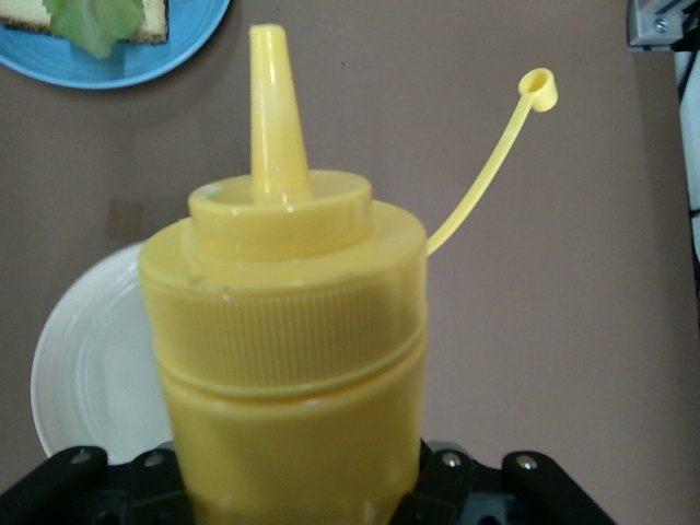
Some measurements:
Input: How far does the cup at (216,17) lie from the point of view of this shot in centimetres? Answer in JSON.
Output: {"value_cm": null}
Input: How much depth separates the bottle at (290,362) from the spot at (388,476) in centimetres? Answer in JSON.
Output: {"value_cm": 2.2}
